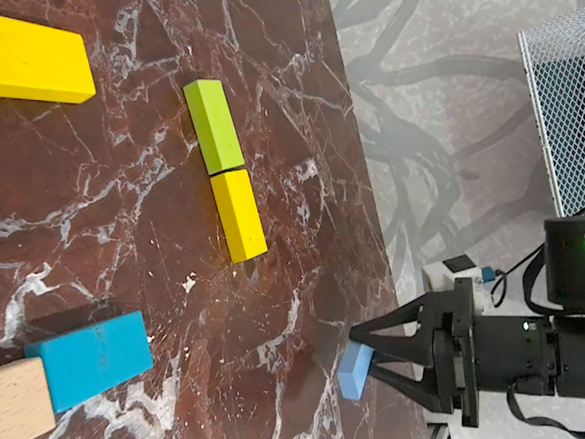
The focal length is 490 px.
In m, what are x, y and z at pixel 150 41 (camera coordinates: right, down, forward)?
(-0.096, -0.111, 0.328)

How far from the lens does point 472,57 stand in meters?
0.688

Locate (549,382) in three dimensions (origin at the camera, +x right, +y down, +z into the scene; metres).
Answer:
(0.187, 0.114, 0.371)

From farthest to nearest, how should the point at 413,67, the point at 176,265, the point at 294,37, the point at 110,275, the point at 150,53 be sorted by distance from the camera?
the point at 413,67
the point at 294,37
the point at 150,53
the point at 176,265
the point at 110,275

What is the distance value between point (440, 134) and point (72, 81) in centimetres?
56.8

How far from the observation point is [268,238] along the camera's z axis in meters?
0.406

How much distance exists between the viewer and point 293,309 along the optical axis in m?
0.417

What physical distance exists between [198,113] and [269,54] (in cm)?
16.3

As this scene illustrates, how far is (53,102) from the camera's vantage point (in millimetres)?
247

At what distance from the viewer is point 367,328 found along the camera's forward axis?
1.423 feet

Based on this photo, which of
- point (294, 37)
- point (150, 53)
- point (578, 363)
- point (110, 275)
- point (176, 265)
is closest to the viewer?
point (110, 275)

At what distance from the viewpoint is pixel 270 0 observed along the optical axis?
50.7cm

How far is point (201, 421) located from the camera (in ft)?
0.953

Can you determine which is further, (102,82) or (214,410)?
(214,410)

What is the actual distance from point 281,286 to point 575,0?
0.507 meters

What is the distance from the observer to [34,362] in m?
0.192

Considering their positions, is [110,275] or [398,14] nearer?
[110,275]

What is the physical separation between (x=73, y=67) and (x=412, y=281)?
60.6 centimetres

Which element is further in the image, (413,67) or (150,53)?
(413,67)

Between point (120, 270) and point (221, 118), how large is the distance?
0.140m

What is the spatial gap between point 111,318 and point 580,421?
651mm

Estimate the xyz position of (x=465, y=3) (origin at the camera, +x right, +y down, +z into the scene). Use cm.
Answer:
(22.5, -26.4, 68.6)

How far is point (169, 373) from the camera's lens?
27.7 centimetres
